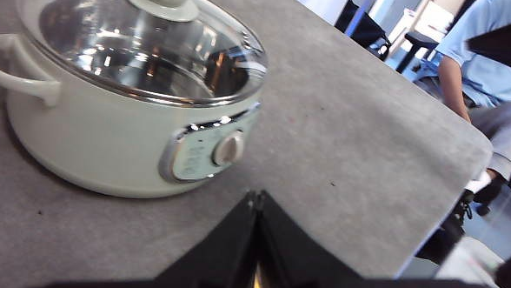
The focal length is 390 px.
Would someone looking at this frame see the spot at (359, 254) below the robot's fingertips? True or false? True.
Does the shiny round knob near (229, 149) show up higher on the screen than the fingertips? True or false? True.
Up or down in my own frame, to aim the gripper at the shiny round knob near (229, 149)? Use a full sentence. To aim directly at the shiny round knob near (229, 149), the end effector must shift, in its own frame, down.
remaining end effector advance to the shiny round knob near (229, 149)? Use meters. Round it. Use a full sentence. Projected onto the approach axis, the distance from the fingertips to the shiny round knob near (229, 149) comes to 0.23 meters.
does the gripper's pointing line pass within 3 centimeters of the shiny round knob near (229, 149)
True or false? False
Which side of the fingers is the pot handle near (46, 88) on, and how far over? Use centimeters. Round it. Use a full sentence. Centering the tool tip on the pot handle near (46, 88) calls for a sideways translation of 16 centimeters to the left.
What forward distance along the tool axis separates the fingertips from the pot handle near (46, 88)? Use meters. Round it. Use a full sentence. To be level with the pot handle near (46, 88), the gripper must still advance 0.17 meters.
